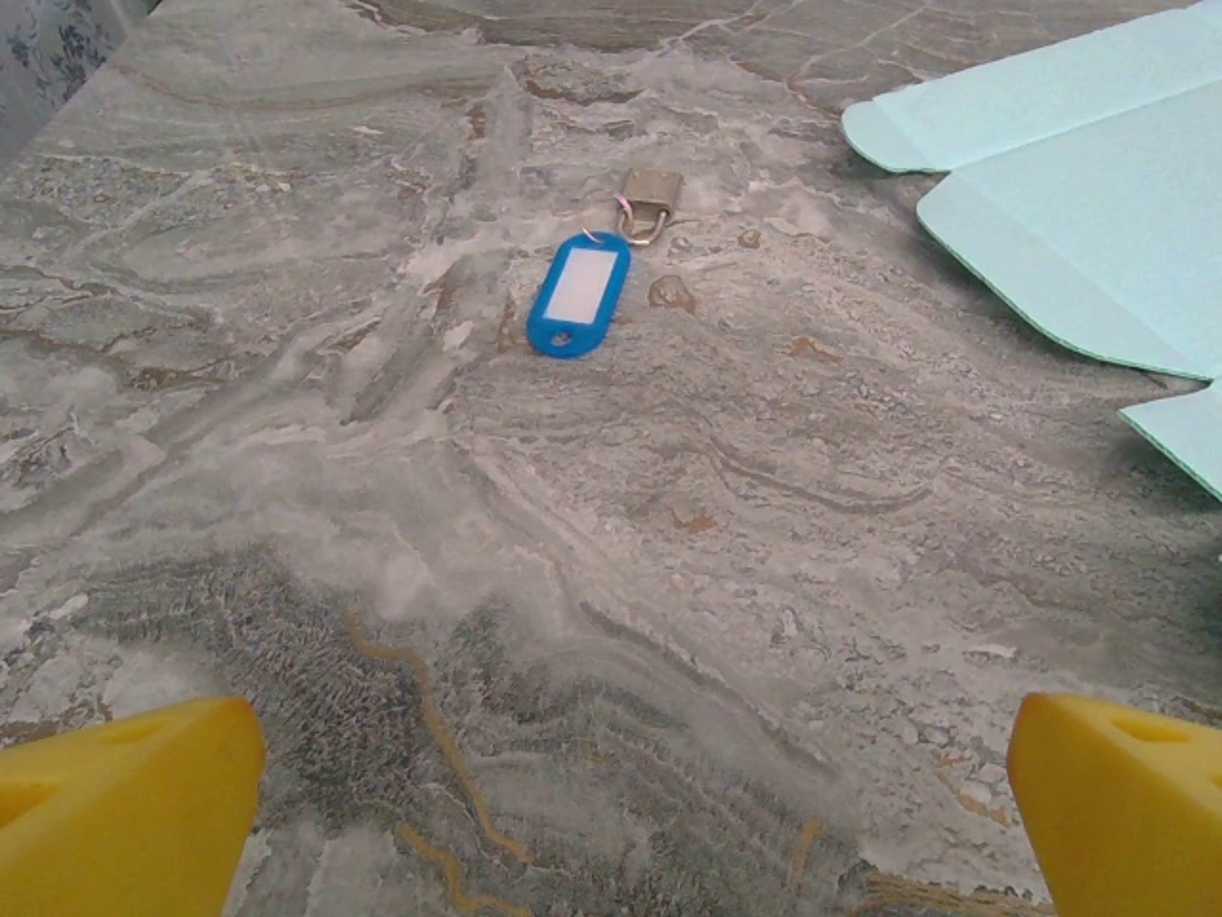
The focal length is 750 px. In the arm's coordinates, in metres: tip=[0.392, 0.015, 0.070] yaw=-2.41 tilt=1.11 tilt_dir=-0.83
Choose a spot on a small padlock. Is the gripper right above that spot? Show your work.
Small padlock: pixel (650, 201)
Where the gripper would land: (634, 834)
Error right in the picture: about 0.005 m
Error up in the picture: about 0.182 m
Picture right, in the arm's axes = (cos(yaw), sin(yaw)) = (cos(-2.41), sin(-2.41)) = (-0.744, -0.668)
Picture up, in the arm's axes = (-sin(yaw), cos(yaw)) = (0.668, -0.744)
Move = error right * picture right + error up * picture up = 0.005 * (-0.744, -0.668) + 0.182 * (0.668, -0.744) = (0.118, -0.139) m
Target = tip + move = (0.392, 0.015) + (0.118, -0.139) = (0.510, -0.124) m
Distance to move = sqrt(0.118^2 + (-0.139)^2) = 0.182 m
Lined up (within 0.02 m)? 0.182 >= 0.02, so no
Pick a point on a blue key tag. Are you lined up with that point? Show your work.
Blue key tag: pixel (577, 291)
Where the gripper would land: (634, 834)
Error right in the picture: about -0.016 m
Error up in the picture: about 0.138 m
Picture right, in the arm's axes = (cos(yaw), sin(yaw)) = (cos(-2.41), sin(-2.41)) = (-0.744, -0.668)
Picture up, in the arm's axes = (-sin(yaw), cos(yaw)) = (0.668, -0.744)
Move = error right * picture right + error up * picture up = -0.016 * (-0.744, -0.668) + 0.138 * (0.668, -0.744) = (0.104, -0.092) m
Target = tip + move = (0.392, 0.015) + (0.104, -0.092) = (0.496, -0.077) m
Distance to move = sqrt(0.104^2 + (-0.092)^2) = 0.139 m
Lined up (within 0.02 m)? 0.139 >= 0.02, so no
